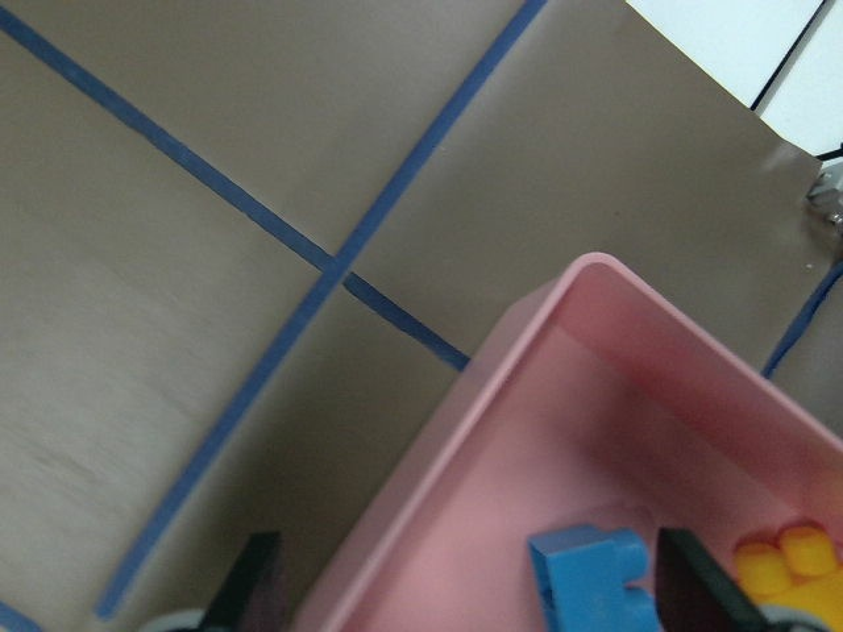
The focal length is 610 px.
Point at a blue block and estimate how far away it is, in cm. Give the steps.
Pixel: (584, 565)
Edges: (538, 591), (642, 574)
Size in pixels = sqrt((642 - 538)^2 + (591 - 574)^2) = 105 px
Actual size: about 5.5 cm
Depth = focal length * actual size / size in pixels = 610 * 5.5 / 105 = 32.0 cm
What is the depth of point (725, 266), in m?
0.369
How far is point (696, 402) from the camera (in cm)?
32.2
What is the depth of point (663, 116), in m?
0.366
